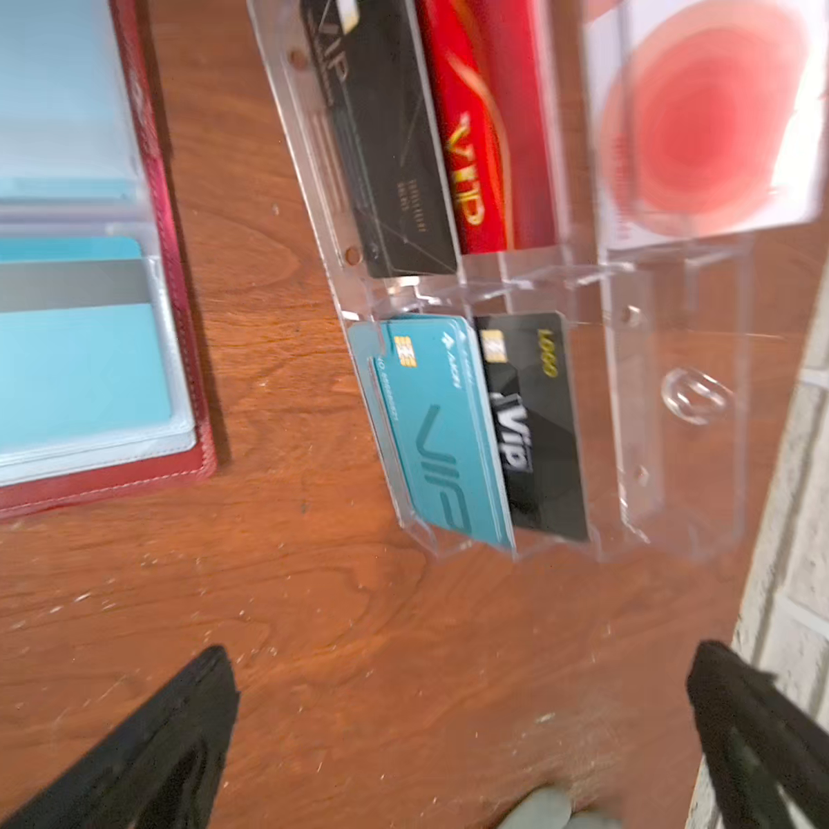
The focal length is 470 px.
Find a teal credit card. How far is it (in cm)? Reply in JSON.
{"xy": [431, 378], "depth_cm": 16.4}
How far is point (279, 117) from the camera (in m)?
0.158
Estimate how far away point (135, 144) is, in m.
0.140
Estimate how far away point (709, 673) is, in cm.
9.0
